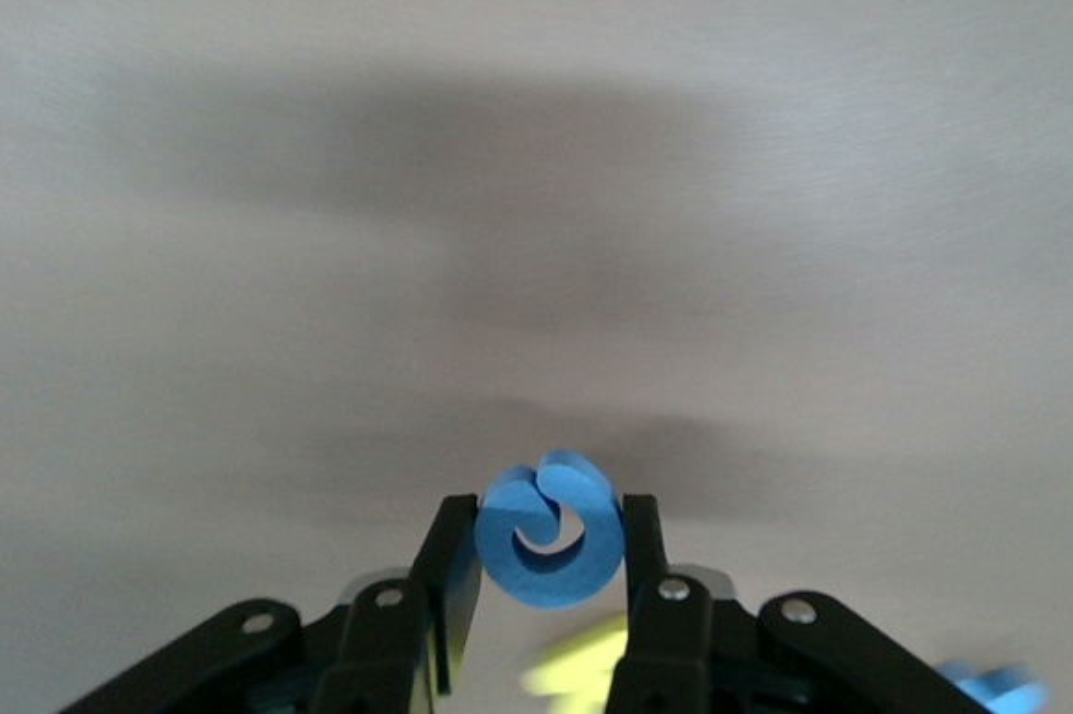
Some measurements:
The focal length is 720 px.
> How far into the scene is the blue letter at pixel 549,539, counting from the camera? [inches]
About 5.7 inches from the camera.
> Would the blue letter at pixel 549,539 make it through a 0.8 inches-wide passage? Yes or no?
No.
